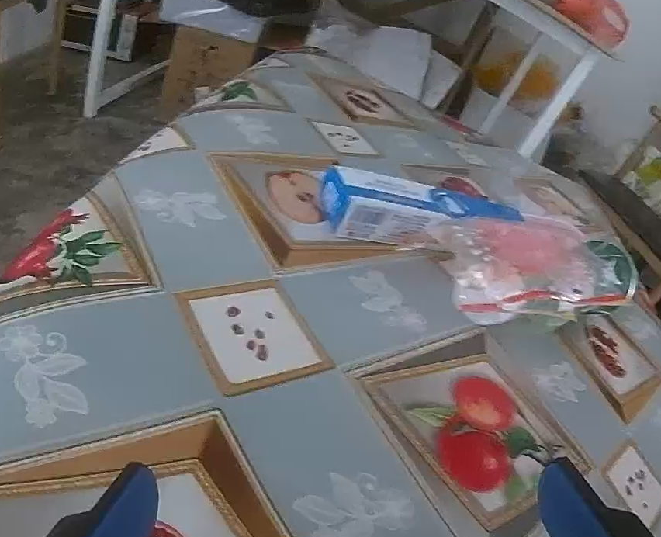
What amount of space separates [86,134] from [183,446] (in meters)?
1.221

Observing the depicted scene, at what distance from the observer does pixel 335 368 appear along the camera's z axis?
254 millimetres

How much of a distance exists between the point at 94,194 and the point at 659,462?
472 mm

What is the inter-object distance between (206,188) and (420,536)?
0.258 metres

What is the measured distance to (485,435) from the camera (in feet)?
0.844

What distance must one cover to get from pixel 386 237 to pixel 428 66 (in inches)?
52.60

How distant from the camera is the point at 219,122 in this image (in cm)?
40.5

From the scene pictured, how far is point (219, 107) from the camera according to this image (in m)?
0.432

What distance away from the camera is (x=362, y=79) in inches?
26.85

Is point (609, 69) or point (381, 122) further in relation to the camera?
point (609, 69)

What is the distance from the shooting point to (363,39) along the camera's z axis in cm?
136.4

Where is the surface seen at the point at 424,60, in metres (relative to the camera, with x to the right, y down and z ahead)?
(0.299, -0.691, 1.447)

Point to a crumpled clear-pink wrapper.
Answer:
[534, 268]

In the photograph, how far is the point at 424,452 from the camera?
9.19 inches

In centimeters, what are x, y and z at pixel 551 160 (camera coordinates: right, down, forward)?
(88.1, -46.2, 175.6)

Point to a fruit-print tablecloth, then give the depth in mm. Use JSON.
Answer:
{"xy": [270, 400], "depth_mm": 223}

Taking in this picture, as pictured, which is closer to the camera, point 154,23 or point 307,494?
point 307,494

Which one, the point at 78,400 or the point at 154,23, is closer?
the point at 78,400

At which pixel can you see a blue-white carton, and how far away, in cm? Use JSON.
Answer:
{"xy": [394, 206], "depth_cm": 34.1}

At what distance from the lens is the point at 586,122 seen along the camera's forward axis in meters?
2.078
